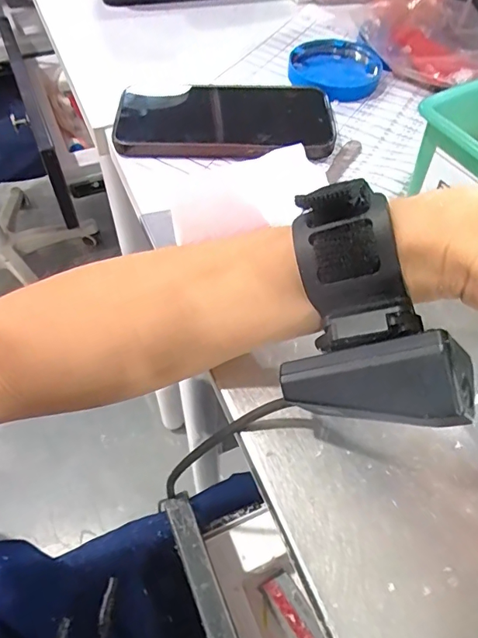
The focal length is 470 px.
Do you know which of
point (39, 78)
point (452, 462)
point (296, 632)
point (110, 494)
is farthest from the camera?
point (110, 494)

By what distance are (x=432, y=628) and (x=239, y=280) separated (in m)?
0.152

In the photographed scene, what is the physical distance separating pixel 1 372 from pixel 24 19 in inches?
31.44

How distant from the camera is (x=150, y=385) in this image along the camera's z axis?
0.763 ft

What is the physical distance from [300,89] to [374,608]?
36.2 cm

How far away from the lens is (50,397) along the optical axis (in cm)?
23.8

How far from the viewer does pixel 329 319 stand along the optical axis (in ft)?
0.612

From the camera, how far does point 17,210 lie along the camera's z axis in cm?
146.5

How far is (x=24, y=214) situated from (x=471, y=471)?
5.088ft

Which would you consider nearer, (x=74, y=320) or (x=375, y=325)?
(x=375, y=325)

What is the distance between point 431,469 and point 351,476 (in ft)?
0.119

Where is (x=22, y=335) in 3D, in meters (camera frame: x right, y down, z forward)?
(-0.104, 0.008, 0.226)

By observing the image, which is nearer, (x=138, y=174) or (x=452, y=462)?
(x=452, y=462)

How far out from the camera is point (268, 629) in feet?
1.057

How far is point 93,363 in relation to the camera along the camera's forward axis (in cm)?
22.2

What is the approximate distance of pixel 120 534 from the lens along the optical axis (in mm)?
496

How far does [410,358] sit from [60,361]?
15.8 cm

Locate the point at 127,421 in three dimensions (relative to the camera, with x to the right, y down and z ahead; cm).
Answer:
(-25.5, 23.4, 107.4)

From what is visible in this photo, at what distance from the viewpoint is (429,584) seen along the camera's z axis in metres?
0.186

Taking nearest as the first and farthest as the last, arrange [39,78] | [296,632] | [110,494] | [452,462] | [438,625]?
[438,625], [452,462], [296,632], [39,78], [110,494]

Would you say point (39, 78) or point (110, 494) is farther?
point (110, 494)

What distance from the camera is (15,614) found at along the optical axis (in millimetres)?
374

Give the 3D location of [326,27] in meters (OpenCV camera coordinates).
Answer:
(0.087, -0.290, 0.468)
